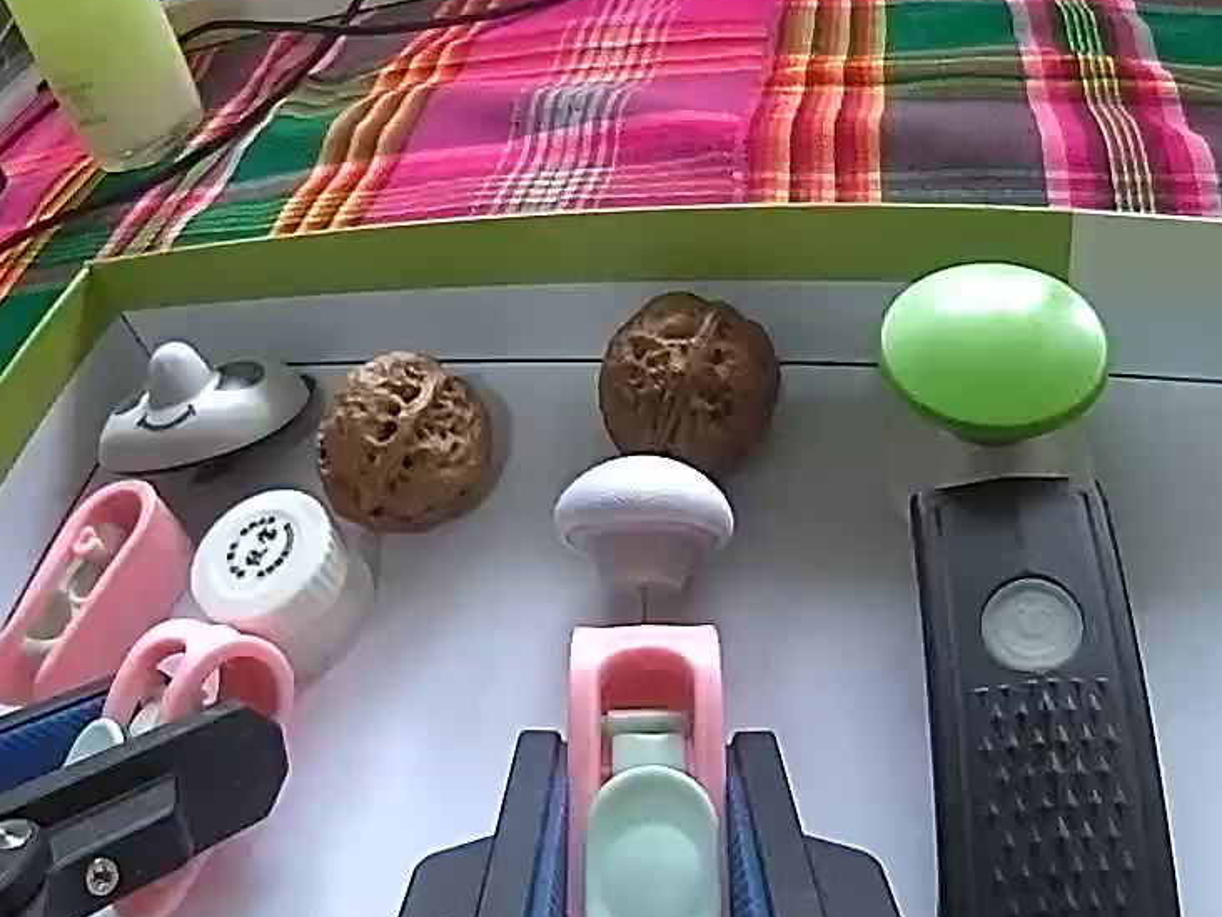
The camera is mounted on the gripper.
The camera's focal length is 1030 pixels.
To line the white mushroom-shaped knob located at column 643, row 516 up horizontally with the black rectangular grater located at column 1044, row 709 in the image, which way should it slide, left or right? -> Right.
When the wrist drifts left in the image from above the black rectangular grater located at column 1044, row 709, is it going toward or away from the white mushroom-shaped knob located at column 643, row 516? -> Toward.
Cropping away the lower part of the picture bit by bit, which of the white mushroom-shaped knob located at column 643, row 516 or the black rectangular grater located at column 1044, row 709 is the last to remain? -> The white mushroom-shaped knob.
